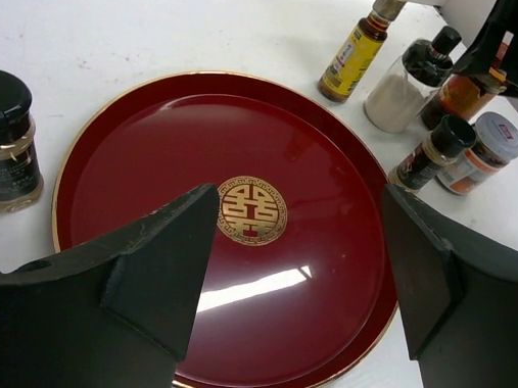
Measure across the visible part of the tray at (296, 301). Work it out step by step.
True size ≈ 29.4 cm
Edges: (122, 95), (355, 362)
Size in the image = √((355 − 122)² + (362 − 95)²) = 354 px
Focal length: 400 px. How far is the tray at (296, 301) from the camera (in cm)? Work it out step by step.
Distance = focal length × true size / size in the image = 400 × 29.4 / 354 = 33.2 cm
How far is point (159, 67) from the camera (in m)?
0.42
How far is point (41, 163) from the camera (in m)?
0.31
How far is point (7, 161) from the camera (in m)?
0.24
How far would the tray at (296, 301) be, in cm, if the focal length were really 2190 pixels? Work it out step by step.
Distance = focal length × true size / size in the image = 2190 × 29.4 / 354 = 181.9 cm
